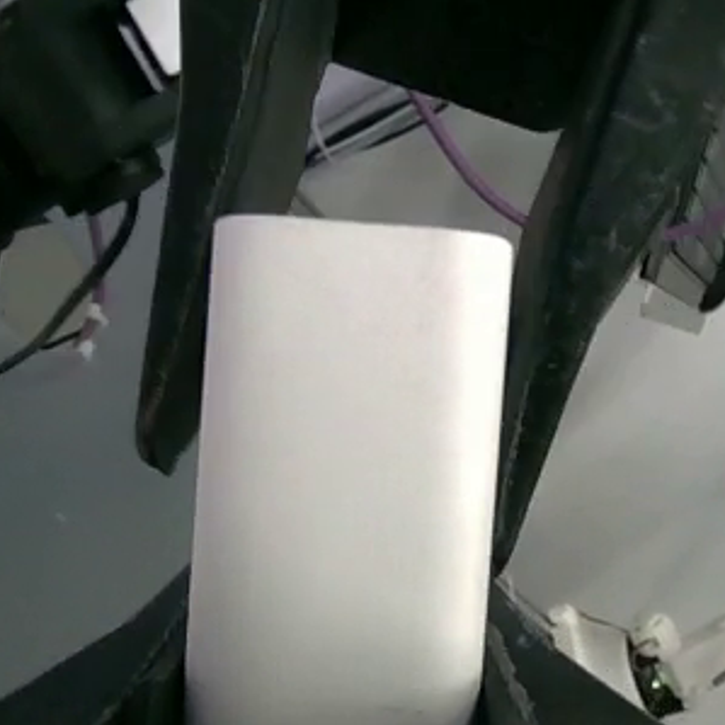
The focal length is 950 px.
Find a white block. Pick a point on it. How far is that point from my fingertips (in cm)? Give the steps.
Where the fingertips would meet: pixel (351, 577), depth ≈ 14.9 cm
White block: pixel (357, 335), depth ≈ 9.1 cm
Forward = object depth - fingertip depth = 9.1 - 14.9 = -5.8 cm
Right of the fingertips ≈ 0.3 cm
Down from the fingertips ≈ -3.0 cm
Total distance = √(forward² + right² + down²) = √((-5.8)² + 0.3² + (-3.0)²) = 6.5 cm
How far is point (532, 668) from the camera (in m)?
0.097
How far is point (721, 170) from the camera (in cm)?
76.1
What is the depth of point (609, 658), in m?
0.972
